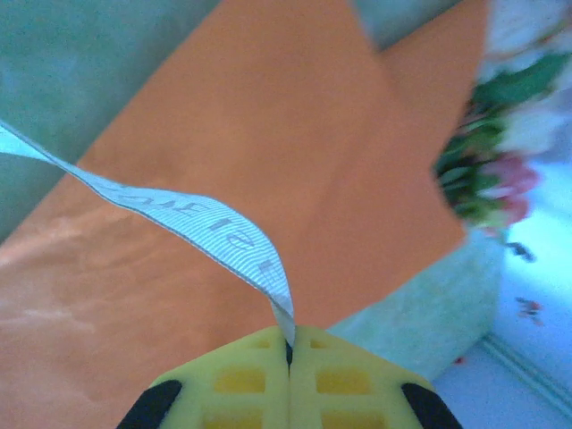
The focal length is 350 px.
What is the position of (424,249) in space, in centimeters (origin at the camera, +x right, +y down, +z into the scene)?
(12.7, 3.3, 32.2)

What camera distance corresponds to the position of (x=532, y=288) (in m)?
0.552

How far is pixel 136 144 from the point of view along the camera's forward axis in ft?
0.539

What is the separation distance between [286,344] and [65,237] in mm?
144

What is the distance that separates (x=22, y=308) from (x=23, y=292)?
0.011 metres

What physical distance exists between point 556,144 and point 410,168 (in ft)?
0.815

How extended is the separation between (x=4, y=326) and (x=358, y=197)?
0.222 m

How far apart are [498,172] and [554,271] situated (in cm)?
27.7

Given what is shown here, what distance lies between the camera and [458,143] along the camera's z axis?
0.300 meters

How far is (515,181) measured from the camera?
32.6 cm

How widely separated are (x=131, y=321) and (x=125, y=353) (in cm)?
2.8

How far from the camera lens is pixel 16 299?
17.7 cm

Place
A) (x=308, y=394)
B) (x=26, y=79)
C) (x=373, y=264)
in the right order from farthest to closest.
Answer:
(x=373, y=264)
(x=26, y=79)
(x=308, y=394)

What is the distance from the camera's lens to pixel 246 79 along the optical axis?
6.63 inches

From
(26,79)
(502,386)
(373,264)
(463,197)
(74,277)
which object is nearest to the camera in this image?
(26,79)

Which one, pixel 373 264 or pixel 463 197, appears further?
pixel 463 197

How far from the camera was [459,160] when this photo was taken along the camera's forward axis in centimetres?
32.4

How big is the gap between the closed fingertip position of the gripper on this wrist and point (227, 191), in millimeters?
120

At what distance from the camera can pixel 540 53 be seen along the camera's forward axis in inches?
9.50

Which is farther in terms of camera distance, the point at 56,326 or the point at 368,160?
the point at 368,160

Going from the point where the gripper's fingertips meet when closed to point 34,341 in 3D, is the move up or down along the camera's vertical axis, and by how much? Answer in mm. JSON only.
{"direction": "down", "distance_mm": 41}

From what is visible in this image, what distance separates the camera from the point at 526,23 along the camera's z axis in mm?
239

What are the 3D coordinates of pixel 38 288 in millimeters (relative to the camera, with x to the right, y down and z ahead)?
(-127, 38, 179)

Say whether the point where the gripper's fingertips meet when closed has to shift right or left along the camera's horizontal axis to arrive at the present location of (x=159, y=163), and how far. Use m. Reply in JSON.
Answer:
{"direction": "left", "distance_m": 0.064}

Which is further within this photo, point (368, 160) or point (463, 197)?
point (463, 197)

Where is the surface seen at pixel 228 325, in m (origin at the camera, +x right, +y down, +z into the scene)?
(-0.042, 0.082, 0.258)

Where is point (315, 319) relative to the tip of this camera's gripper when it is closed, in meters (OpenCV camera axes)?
(0.025, 0.064, 0.216)
